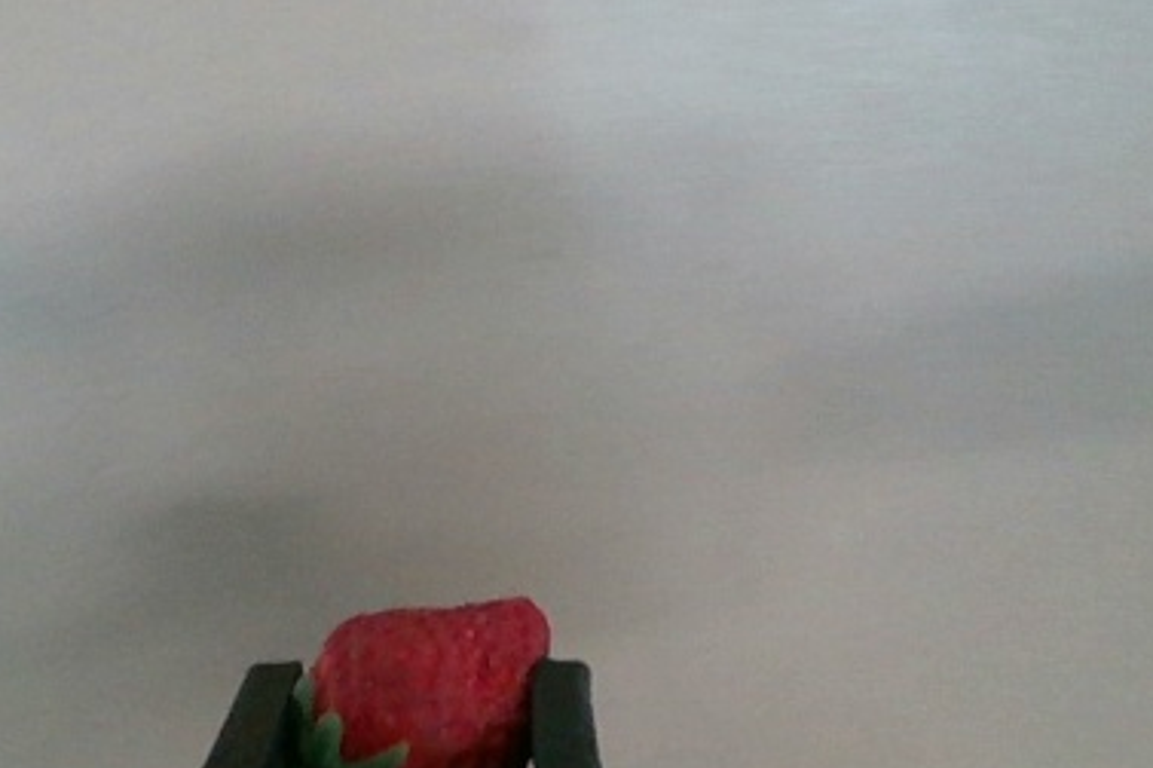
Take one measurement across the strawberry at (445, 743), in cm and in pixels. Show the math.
True size: about 2.8 cm
Opposite edges: (303, 758), (532, 735)
Size in the image = sqrt((532 - 303)^2 + (758 - 735)^2) = 230 px
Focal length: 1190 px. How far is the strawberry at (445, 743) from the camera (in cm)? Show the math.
Distance = focal length * true size / size in the image = 1190 * 2.8 / 230 = 14.5 cm
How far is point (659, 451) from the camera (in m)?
0.274
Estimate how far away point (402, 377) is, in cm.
27.5
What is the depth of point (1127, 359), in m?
0.265
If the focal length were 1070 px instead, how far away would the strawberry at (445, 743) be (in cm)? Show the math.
Distance = focal length * true size / size in the image = 1070 * 2.8 / 230 = 13.0 cm
